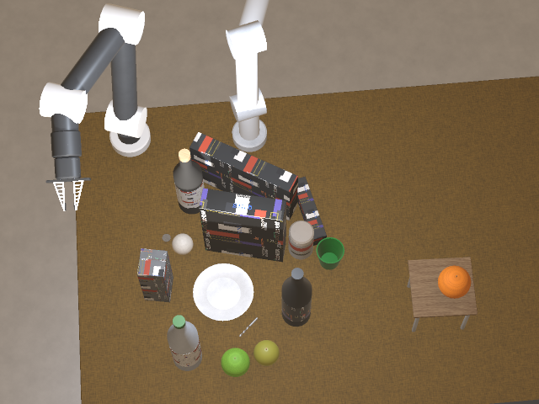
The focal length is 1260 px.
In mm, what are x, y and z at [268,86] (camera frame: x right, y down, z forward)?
(-4, -392, 4268)

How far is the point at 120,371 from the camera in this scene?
128.25 inches

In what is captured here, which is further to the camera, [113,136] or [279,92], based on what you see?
[279,92]

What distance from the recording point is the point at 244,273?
334.4 centimetres

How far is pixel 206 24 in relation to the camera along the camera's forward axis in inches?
171.87

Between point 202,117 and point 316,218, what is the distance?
0.46m

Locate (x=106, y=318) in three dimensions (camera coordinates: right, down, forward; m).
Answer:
(-0.428, 0.307, 3.315)

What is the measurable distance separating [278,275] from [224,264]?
0.15 m

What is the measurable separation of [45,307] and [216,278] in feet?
2.75

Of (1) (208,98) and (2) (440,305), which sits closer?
(2) (440,305)

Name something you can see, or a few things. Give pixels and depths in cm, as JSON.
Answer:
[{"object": "can", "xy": [301, 240], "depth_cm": 326.6}, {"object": "ball", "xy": [182, 244], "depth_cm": 333.7}]

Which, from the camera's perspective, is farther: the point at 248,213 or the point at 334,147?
the point at 334,147

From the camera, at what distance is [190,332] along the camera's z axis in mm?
3068

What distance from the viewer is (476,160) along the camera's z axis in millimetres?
3487

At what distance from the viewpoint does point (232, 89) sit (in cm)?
426.4

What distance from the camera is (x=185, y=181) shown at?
3.25 meters

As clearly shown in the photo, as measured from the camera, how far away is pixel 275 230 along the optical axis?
3171 millimetres

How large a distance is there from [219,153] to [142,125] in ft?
0.86
